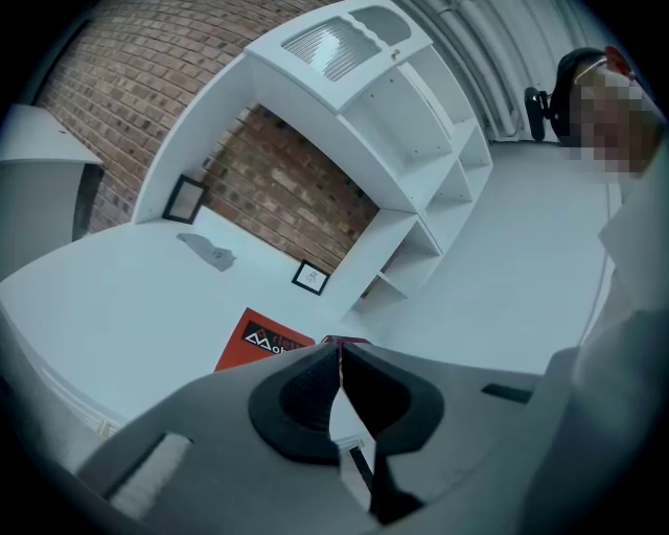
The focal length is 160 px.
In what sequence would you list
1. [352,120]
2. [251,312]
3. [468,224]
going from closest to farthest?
[251,312] → [352,120] → [468,224]

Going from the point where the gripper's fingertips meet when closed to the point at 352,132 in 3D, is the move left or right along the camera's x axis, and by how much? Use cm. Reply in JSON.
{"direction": "right", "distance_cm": 3.2}

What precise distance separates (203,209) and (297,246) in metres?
0.413

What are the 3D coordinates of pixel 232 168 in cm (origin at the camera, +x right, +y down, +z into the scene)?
(-40.8, -37.7, 49.5)

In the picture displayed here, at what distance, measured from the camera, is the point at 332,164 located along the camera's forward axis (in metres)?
0.625

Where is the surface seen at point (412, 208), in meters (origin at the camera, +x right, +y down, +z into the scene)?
(0.263, -0.199, 0.507)

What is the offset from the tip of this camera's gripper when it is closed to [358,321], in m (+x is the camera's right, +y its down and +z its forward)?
(0.091, 0.216, 0.620)

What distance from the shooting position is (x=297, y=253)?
72.9 cm

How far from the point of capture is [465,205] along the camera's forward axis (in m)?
0.637

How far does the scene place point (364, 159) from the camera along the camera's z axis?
1.399 feet

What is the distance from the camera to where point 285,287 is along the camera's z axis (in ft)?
1.890

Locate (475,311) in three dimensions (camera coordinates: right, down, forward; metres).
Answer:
(0.738, 0.251, 0.673)

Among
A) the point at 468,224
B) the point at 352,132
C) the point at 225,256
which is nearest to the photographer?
the point at 352,132

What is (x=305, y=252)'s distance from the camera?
0.742 metres

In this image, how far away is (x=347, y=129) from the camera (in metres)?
0.332

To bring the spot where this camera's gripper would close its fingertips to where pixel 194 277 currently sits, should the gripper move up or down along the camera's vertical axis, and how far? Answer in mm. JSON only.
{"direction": "up", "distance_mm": 25}

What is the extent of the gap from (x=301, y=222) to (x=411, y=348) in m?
0.938

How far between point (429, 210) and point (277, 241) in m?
0.825

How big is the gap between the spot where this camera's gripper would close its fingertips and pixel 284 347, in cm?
21.2

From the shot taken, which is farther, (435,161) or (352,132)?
(435,161)

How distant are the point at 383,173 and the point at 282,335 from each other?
0.511 metres

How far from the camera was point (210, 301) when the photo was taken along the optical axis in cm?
27.5

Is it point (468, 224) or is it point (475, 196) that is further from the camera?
point (468, 224)

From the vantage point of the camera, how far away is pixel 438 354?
71.3 centimetres

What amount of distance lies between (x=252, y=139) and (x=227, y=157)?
0.392ft

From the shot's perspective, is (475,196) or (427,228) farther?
(475,196)

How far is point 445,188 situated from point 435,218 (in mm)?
170
